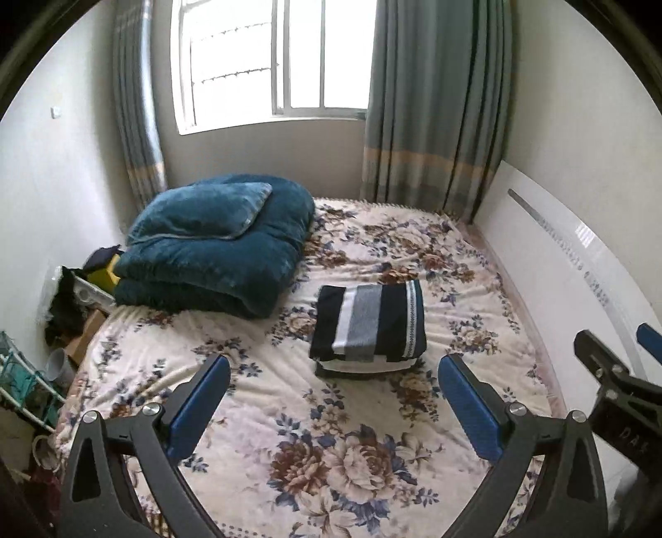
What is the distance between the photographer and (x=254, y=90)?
139.4cm

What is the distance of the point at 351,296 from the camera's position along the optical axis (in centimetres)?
68.1

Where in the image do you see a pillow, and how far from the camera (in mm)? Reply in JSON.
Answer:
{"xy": [203, 210], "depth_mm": 881}

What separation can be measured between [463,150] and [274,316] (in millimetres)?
1437

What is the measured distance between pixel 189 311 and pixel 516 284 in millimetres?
1458

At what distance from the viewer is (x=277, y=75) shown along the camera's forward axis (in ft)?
4.182

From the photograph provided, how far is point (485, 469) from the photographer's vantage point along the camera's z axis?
1.477 feet

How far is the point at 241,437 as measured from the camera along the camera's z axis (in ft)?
1.719

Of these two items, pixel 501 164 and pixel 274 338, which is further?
pixel 501 164

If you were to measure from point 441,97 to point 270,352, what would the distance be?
160.5 cm

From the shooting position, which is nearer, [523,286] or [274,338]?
[274,338]

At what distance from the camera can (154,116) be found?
48.07 inches

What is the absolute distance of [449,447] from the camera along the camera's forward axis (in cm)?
53.0

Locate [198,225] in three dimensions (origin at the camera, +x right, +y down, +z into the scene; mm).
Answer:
(-520, -205, 848)

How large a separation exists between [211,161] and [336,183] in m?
0.954

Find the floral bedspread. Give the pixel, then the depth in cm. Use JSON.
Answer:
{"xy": [331, 435], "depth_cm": 55.9}

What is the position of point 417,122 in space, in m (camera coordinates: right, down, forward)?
(0.497, -0.939, 1.244)

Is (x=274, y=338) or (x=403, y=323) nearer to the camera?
(x=403, y=323)

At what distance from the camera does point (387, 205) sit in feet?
4.753
